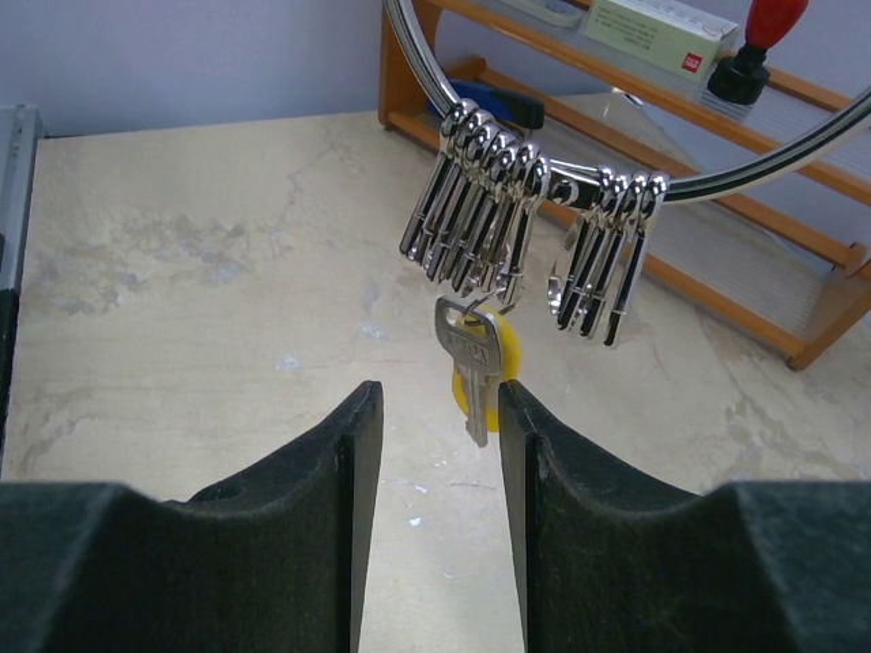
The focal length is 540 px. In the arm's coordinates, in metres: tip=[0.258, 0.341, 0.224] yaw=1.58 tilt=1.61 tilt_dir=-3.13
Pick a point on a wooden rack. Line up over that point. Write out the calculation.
Wooden rack: at (845, 298)
Where the gripper would land: (400, 599)
Error right in the picture: about 0.343 m
Error up in the picture: about 0.214 m
Picture right, in the arm's axes = (cos(yaw), sin(yaw)) = (cos(1.58), sin(1.58)) = (-0.009, 1.000)
Picture up, in the arm's axes = (-sin(yaw), cos(yaw)) = (-1.000, -0.009)
Move = error right * picture right + error up * picture up = 0.343 * (-0.009, 1.000) + 0.214 * (-1.000, -0.009) = (-0.217, 0.341) m
New position = tip + move = (0.258, 0.341) + (-0.217, 0.341) = (0.041, 0.682) m
Length of the move = sqrt((-0.217)^2 + 0.341^2) = 0.404 m
Lined up already (within 0.02 m)? 0.404 >= 0.02, so no
